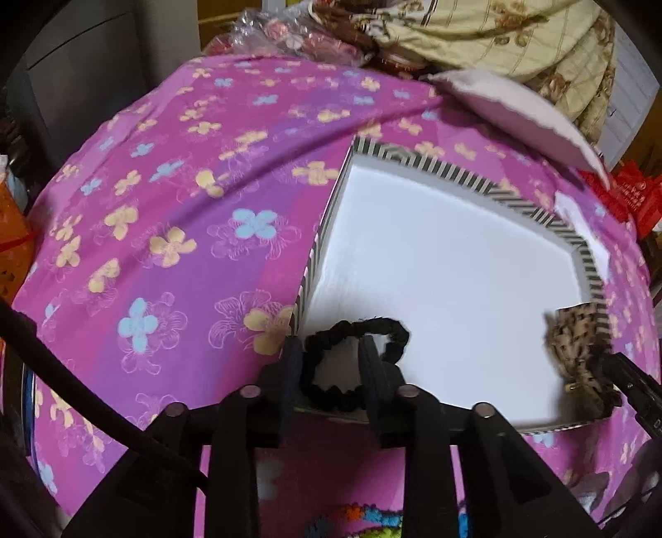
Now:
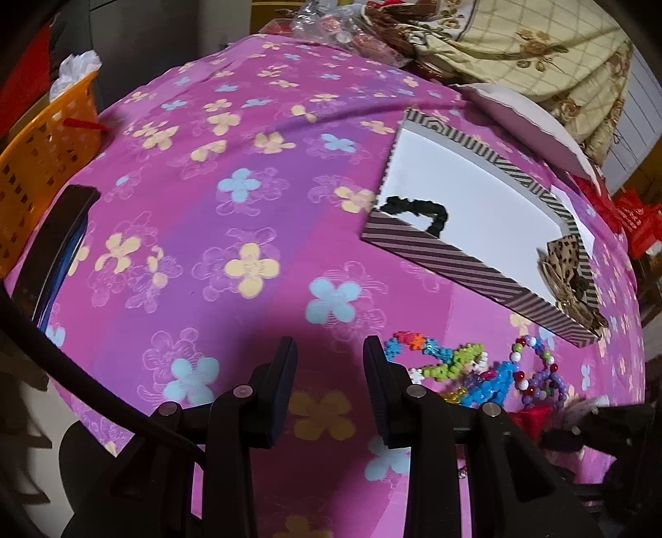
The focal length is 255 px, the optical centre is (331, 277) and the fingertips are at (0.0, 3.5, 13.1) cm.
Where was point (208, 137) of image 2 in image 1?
[109, 247]
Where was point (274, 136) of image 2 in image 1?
[173, 233]
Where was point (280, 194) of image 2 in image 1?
[178, 338]
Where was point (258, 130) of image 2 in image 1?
[151, 231]
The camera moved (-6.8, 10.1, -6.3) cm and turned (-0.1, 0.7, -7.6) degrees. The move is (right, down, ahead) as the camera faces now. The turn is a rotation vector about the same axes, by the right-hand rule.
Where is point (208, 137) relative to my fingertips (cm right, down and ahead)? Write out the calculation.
In image 1: (109, 247)
Lens distortion: too large to triangulate
Depth by eye: about 22.1 cm
Right of the camera: about -13.3 cm
Down from the camera: about -15.1 cm
Offset = (right, down, depth) - fingertips = (-13.3, -15.1, 22.1) - (0.0, 3.5, 13.1) = (-13.3, -18.6, 9.0) cm
Between the fingers? no
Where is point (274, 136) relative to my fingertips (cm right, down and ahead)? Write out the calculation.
In image 1: (173, 233)
Lens distortion: too large to triangulate
Depth by eye: about 24.6 cm
Right of the camera: about -6.3 cm
Down from the camera: about -15.7 cm
Offset = (right, down, depth) - fingertips = (-6.3, -15.7, 24.6) - (0.0, 3.5, 13.1) = (-6.3, -19.2, 11.5) cm
Between the fingers? no
